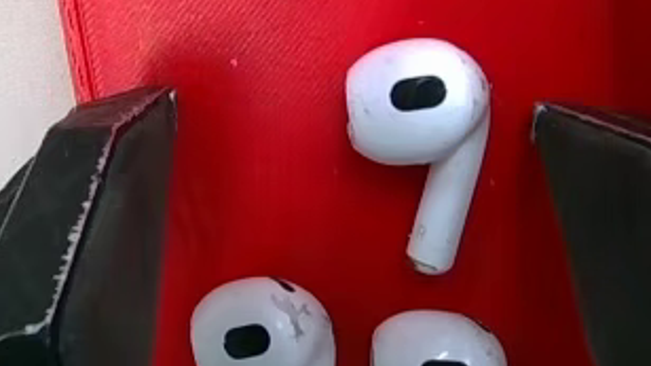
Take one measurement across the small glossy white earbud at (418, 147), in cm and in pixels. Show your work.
Real size ≈ 3.1 cm
Edge pixels: (418, 39), (418, 269)
Size in pixels = 269 - 39 = 230 px
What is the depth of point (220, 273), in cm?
11.5
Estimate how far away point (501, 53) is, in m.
0.110
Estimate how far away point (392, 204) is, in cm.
11.3
